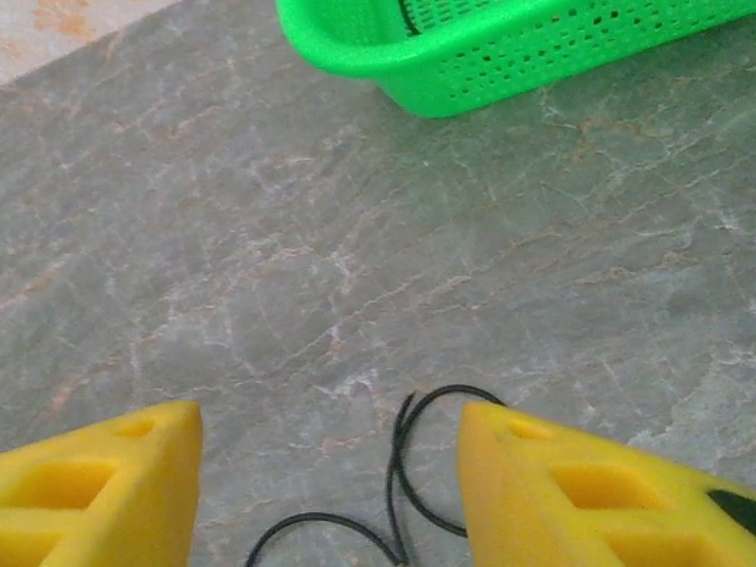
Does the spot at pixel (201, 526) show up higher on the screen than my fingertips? no
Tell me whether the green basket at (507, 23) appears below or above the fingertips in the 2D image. above
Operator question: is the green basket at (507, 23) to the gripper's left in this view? no
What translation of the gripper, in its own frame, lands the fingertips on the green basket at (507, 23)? right by 72 millimeters, then up by 44 millimeters, then forward by 170 millimeters
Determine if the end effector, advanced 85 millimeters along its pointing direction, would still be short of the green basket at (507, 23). yes
